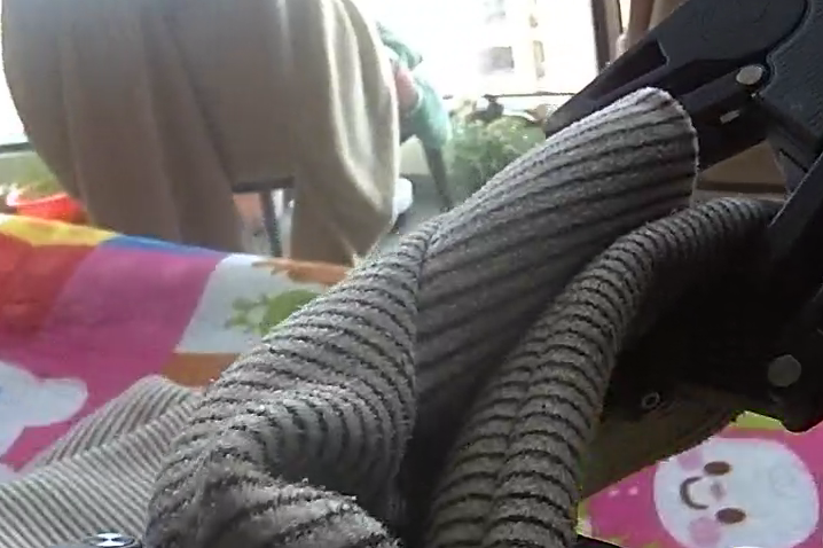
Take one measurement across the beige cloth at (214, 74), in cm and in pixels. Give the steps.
Actual size ≈ 63.1 cm
Edge pixels: (3, 51), (394, 94)
Size in pixels = √((394 - 3)² + (94 - 51)²) = 393 px
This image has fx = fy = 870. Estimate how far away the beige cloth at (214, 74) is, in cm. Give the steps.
Distance = focal length · actual size / size in pixels = 870 · 63.1 / 393 = 139.7 cm
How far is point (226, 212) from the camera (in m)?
1.40
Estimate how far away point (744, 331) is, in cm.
15.7
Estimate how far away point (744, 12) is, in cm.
21.0
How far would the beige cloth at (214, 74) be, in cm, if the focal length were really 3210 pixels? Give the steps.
Distance = focal length · actual size / size in pixels = 3210 · 63.1 / 393 = 515.4 cm
